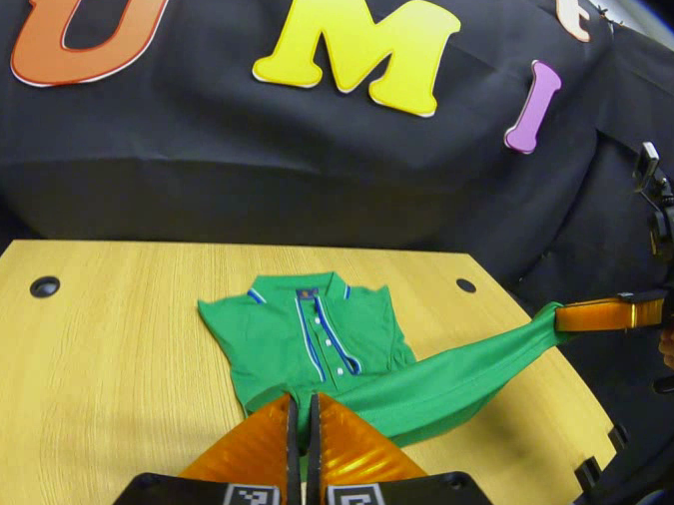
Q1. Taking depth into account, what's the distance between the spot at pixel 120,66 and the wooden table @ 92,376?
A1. About 484 millimeters.

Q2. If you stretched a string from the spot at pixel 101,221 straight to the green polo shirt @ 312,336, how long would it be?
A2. About 424 millimeters.

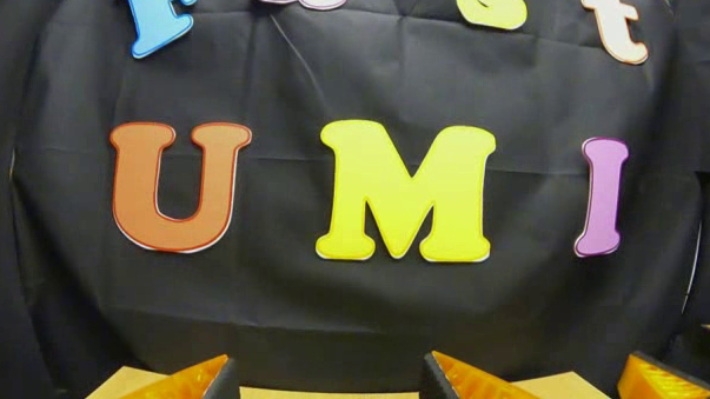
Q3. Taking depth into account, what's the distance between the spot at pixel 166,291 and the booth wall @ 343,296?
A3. About 352 millimeters.

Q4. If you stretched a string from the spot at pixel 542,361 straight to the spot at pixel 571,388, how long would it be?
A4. About 110 millimeters.

